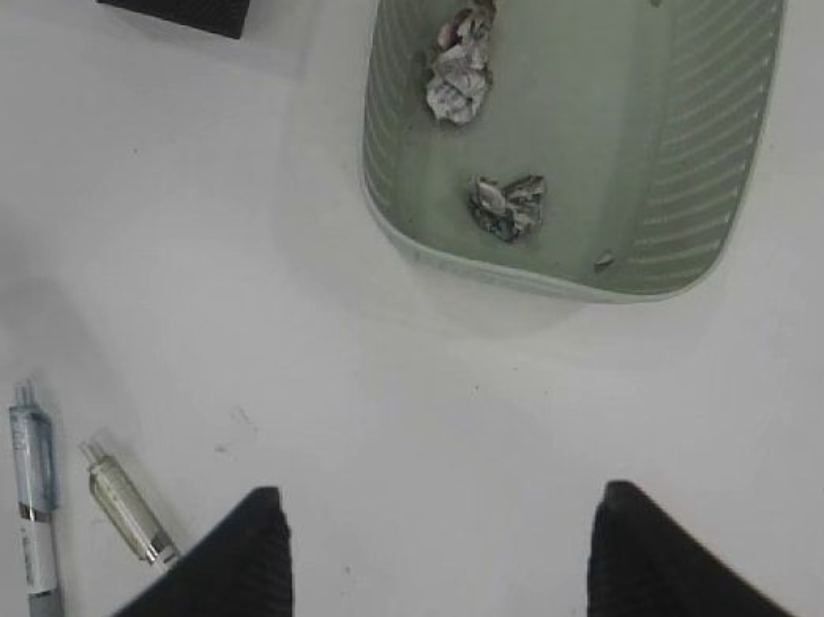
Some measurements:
Operator: How close are the fingertips to the grey pen at <29, 422>, distance-wise? Roughly is fine.
Robot: roughly 30 cm
